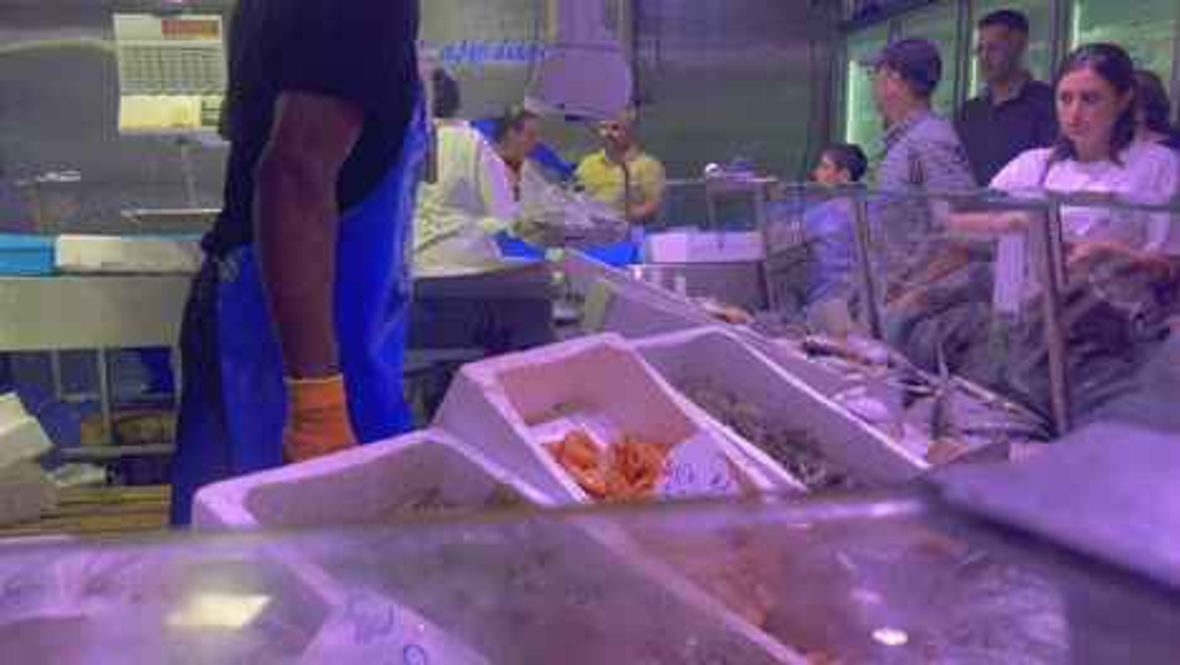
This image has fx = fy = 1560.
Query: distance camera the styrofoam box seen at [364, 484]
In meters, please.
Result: Around 1.58 m
